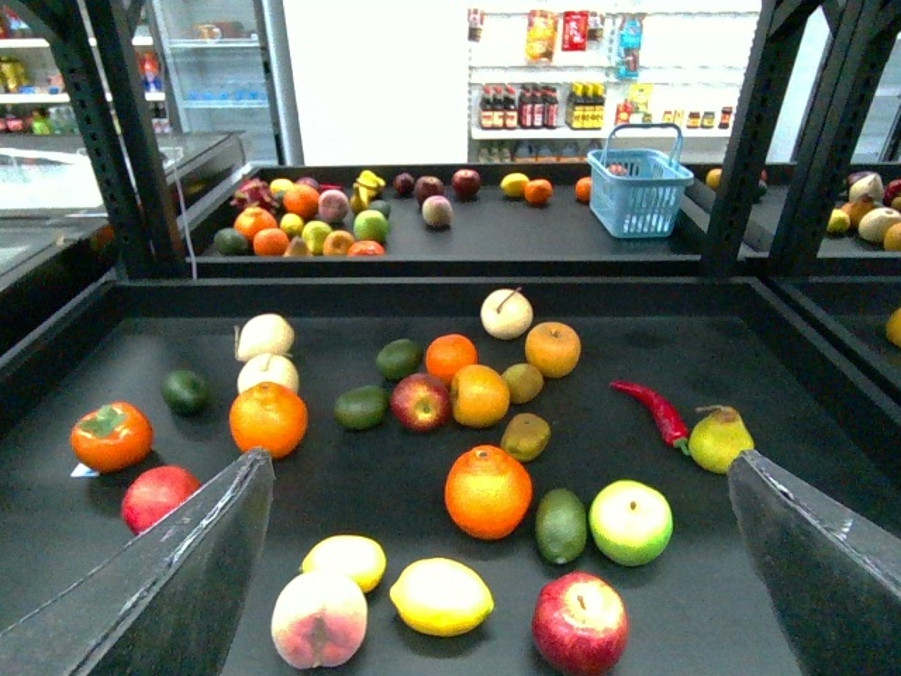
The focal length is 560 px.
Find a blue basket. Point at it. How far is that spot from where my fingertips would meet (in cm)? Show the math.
Where the fingertips would meet: pixel (494, 471), depth ≈ 10.0 cm
Blue basket: pixel (639, 190), depth ≈ 139.2 cm
Forward = object depth - fingertip depth = 139.2 - 10.0 = 129.2 cm
Right of the fingertips ≈ 46.3 cm
Down from the fingertips ≈ -40.7 cm
Distance = sqrt(forward^2 + right^2 + down^2) = sqrt(129.2^2 + 46.3^2 + (-40.7)^2) = 143.2 cm
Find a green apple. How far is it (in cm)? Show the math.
Location: (629, 521)
Edge pixels: (607, 557), (653, 488)
Apparent span = sqrt((653 - 607)^2 + (557 - 488)^2) = 83 px
Actual span ≈ 8.6 cm
Distance = focal length * actual span / apparent span = 560 * 8.6 / 83 = 58.0 cm
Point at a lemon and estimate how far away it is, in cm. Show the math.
Location: (441, 596)
Edge pixels: (408, 565), (472, 629)
Apparent span = sqrt((472 - 408)^2 + (629 - 565)^2) = 91 px
Actual span ≈ 8.1 cm
Distance = focal length * actual span / apparent span = 560 * 8.1 / 91 = 49.8 cm
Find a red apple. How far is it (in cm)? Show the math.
Location: (579, 621)
Edge pixels: (534, 612), (627, 635)
Apparent span = sqrt((627 - 534)^2 + (635 - 612)^2) = 96 px
Actual span ≈ 7.9 cm
Distance = focal length * actual span / apparent span = 560 * 7.9 / 96 = 46.1 cm
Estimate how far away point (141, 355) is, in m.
0.951
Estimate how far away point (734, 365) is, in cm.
91.1
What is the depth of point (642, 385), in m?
0.868
